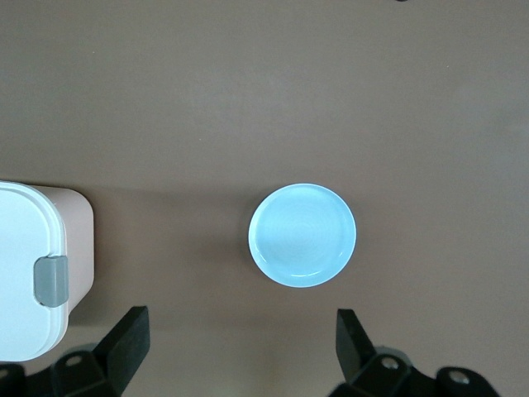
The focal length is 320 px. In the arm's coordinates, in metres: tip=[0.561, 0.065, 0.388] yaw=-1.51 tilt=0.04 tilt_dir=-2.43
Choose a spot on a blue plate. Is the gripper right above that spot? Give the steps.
Blue plate: pixel (302, 235)
Where the gripper would land: (252, 200)
Offset right in the picture ≈ 0.085 m
Offset up in the picture ≈ -0.061 m
Picture right, in the arm's axes = (cos(yaw), sin(yaw)) = (cos(-1.51), sin(-1.51)) = (0.061, -0.998)
Picture up, in the arm's axes = (-sin(yaw), cos(yaw)) = (0.998, 0.061)
Move = offset right × picture right + offset up × picture up = 0.085 × (0.061, -0.998) + (-0.061) × (0.998, 0.061) = (-0.056, -0.089) m
New position = tip + move = (0.561, 0.065) + (-0.056, -0.089) = (0.505, -0.024) m
Length of the move = √((-0.056)² + (-0.089)²) = 0.105 m
Lined up (within 0.02 m)? 0.105 ≥ 0.02, so no
